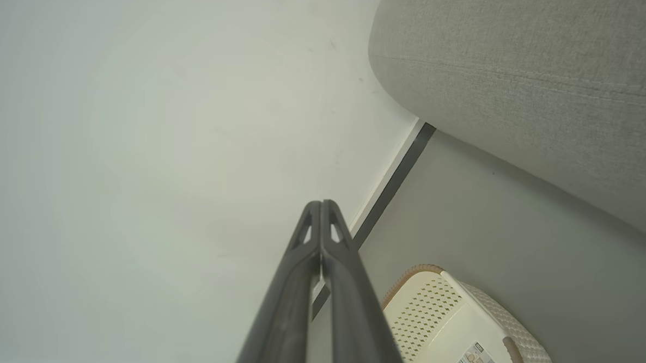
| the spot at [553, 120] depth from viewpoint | 17.7 cm |
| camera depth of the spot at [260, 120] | 56.8 cm |
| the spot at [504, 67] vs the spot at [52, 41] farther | The spot at [52, 41] |
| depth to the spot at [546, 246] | 38.7 cm |
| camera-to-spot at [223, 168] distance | 59.8 cm |
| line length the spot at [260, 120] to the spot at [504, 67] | 46.0 cm |
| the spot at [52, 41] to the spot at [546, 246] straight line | 85.8 cm |
